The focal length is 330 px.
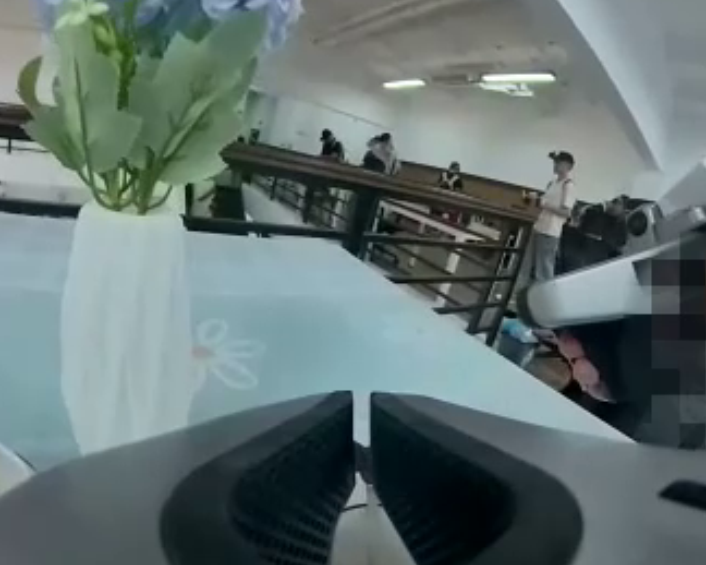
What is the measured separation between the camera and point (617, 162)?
3.635 metres

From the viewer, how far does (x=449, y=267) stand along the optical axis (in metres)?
2.663

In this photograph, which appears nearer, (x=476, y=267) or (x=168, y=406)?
(x=168, y=406)

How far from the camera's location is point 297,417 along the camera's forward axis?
98mm

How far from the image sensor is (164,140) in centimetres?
12.0

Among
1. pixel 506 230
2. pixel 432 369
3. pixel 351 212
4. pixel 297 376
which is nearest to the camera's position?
pixel 297 376

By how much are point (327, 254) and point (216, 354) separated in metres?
0.534

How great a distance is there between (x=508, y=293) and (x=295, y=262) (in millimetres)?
1711

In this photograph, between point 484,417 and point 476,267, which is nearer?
point 484,417

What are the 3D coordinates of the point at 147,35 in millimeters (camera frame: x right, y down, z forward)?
(-77, -87, 89)

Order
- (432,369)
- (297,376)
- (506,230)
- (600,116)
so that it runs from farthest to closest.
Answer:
(600,116), (506,230), (432,369), (297,376)

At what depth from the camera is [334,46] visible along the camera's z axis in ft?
14.269

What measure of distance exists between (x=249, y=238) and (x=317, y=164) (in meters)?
0.338

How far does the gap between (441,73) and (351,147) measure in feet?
6.187

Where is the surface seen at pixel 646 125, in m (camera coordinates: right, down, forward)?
(3.069, -1.531, 2.473)

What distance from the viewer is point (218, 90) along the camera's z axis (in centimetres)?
11.7

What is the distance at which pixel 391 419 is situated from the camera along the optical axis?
0.329 ft

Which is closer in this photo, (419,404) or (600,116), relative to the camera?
(419,404)

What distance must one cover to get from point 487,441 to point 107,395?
17.5cm

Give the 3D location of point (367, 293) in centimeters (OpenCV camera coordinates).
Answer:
(3.0, 2.4, 71.1)

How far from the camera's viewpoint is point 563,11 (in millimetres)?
1246

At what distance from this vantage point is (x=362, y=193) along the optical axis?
112.2cm

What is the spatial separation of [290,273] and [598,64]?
2.510m
